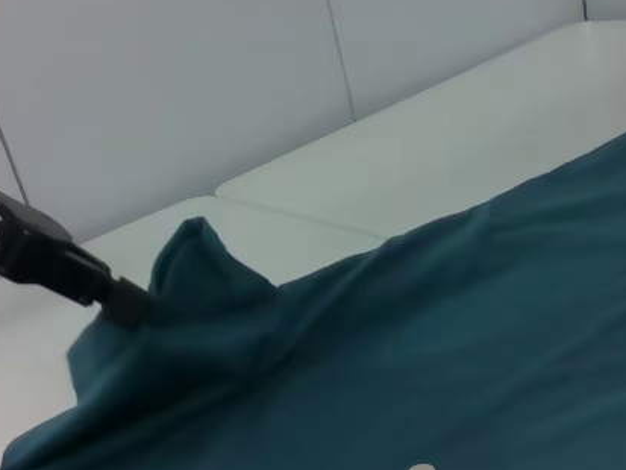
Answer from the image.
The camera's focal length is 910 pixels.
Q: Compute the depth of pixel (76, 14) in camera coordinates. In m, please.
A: about 0.885 meters
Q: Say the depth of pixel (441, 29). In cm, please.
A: about 112.4 centimeters
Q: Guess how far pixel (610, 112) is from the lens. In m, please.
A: about 0.847 meters
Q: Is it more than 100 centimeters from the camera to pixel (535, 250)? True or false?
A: false
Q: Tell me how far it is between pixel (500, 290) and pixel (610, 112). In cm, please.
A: about 34.9 centimeters
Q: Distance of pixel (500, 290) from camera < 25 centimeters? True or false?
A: false
